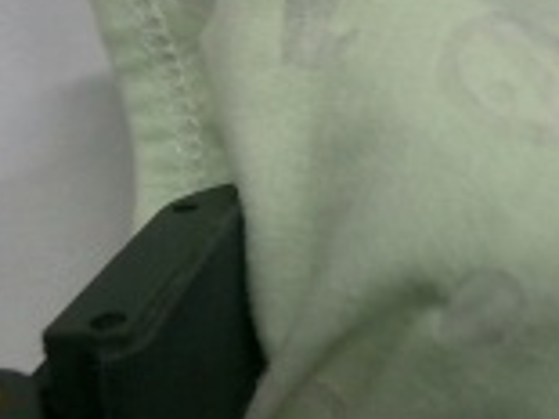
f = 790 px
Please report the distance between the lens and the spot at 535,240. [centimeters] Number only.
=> 7.5
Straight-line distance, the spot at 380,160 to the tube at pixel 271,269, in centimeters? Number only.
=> no tube in view
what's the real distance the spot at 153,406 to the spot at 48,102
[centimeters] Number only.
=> 8.9
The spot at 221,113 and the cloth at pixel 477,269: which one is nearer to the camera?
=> cloth at pixel 477,269
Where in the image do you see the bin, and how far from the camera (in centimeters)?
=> no bin in this image
